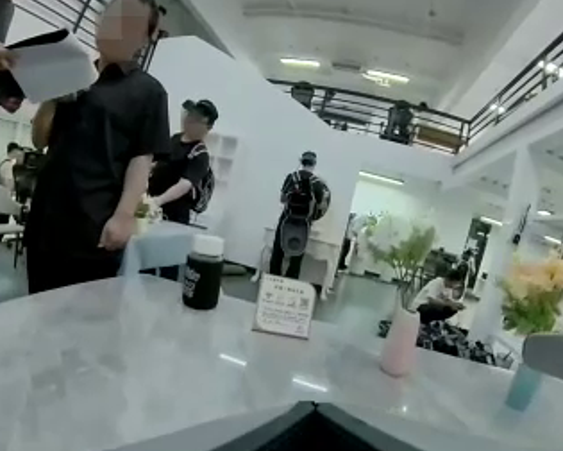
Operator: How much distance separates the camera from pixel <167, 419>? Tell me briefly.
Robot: Pixel <167, 419> has a depth from the camera of 0.8 feet.
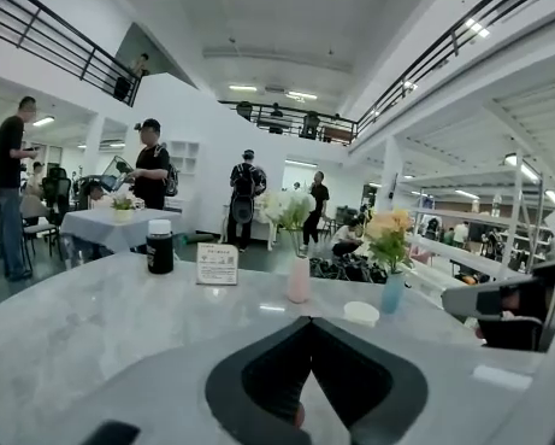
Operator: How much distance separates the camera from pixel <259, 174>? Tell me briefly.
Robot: Pixel <259, 174> has a depth from the camera of 10.8 feet.
